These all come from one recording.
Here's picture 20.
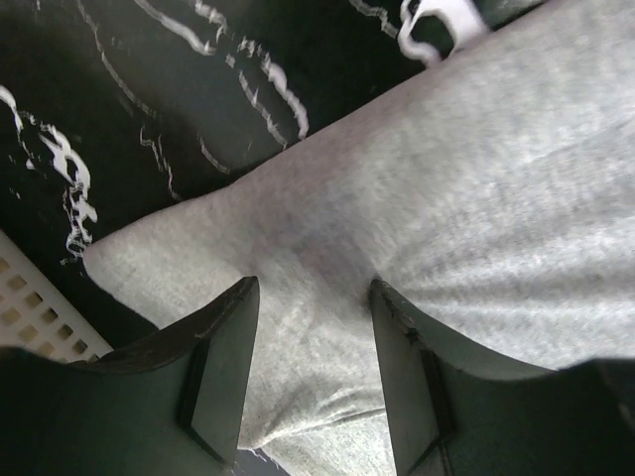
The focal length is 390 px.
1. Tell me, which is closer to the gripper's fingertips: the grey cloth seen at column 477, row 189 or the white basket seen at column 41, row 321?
grey cloth
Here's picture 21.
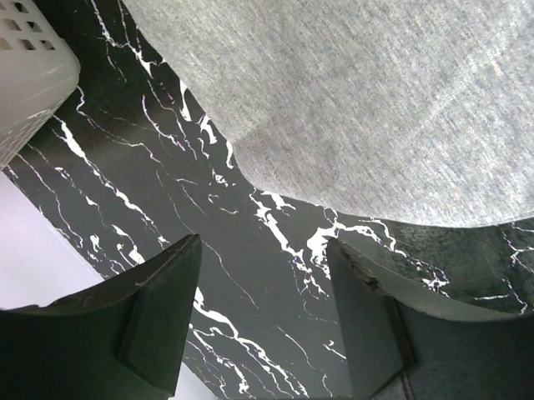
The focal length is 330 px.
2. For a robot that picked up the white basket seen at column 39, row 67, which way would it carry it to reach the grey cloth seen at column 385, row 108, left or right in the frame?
right
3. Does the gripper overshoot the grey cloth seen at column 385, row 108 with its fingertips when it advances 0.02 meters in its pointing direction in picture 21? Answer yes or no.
no
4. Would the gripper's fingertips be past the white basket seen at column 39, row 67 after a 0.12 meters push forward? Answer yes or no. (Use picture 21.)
yes
